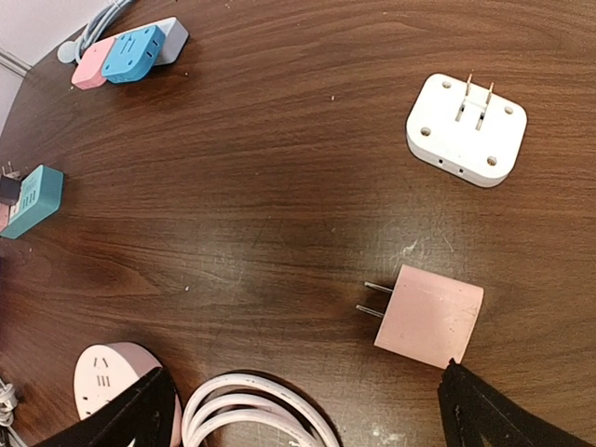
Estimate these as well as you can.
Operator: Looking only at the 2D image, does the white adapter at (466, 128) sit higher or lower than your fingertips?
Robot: higher
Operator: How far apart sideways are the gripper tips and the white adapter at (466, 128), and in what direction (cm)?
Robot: right: 8.8 cm
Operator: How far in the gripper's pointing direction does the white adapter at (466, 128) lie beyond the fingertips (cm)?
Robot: 9.8 cm
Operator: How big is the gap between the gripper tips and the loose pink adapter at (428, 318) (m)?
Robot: 0.068 m
